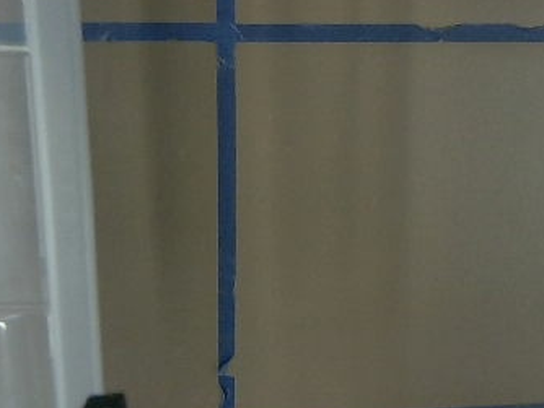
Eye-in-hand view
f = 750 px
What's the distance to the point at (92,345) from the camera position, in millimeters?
Approx. 234 mm
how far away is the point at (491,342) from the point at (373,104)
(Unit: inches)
Approx. 6.7 in
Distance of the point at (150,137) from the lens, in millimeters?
Approx. 411 mm
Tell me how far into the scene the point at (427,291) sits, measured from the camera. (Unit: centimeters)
Approx. 45.4 cm
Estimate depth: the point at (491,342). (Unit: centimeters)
Approx. 46.8 cm
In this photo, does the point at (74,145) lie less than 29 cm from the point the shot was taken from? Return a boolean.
True
